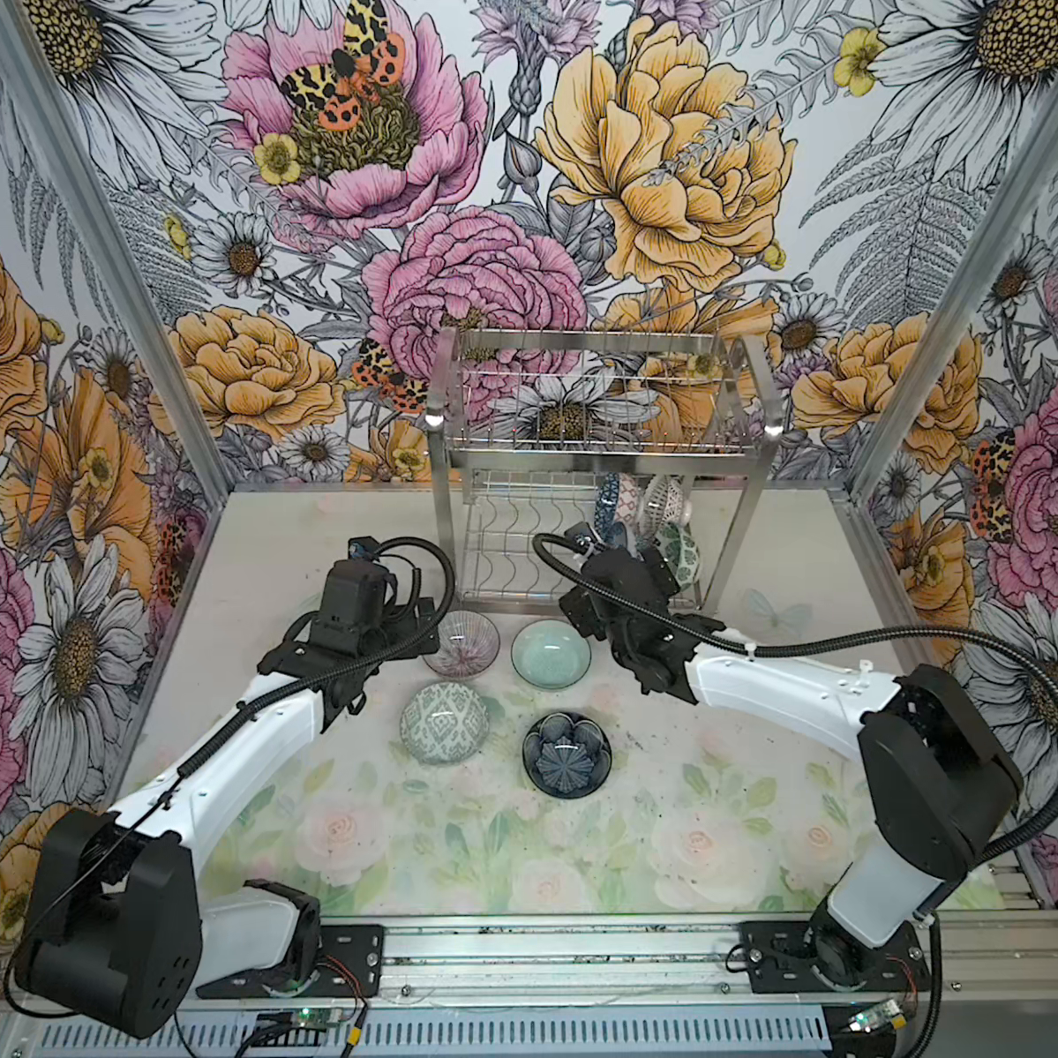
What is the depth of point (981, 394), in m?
0.97
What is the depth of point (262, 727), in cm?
53.2
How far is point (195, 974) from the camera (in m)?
0.46
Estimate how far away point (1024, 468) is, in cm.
88.8
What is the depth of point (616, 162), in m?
0.86
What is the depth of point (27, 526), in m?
0.77
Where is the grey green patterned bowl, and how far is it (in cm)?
(443, 722), 92.5 cm
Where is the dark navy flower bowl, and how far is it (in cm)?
(566, 754), 89.6 cm
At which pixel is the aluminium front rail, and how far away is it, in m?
(1017, 960), 0.773 m
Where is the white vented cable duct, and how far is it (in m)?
(387, 1033), 0.714 m
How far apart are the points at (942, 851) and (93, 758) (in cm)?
95.9
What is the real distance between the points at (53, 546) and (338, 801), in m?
0.47
